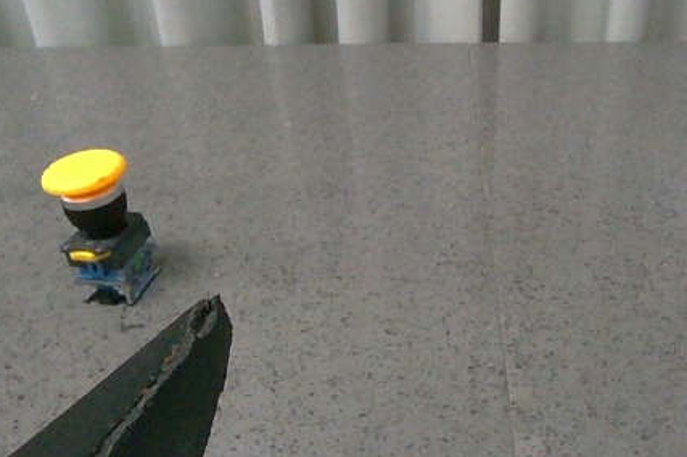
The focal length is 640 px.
The fingertips would draw even with the yellow cap at (86, 174) after a forward move of 18.9 cm.
The side offset from the fingertips to the yellow cap at (86, 174) works out to 16.9 cm to the left.
